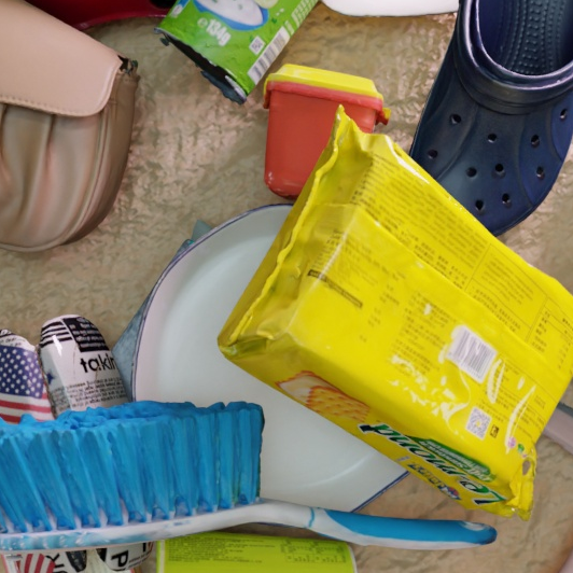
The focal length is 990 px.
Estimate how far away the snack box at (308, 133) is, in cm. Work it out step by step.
Edges: (295, 64), (295, 199)
Real size ≈ 8.8 cm
Apparent size = 199 - 64 = 135 px
Distance = focal length * real size / apparent size = 990 * 8.8 / 135 = 64.5 cm
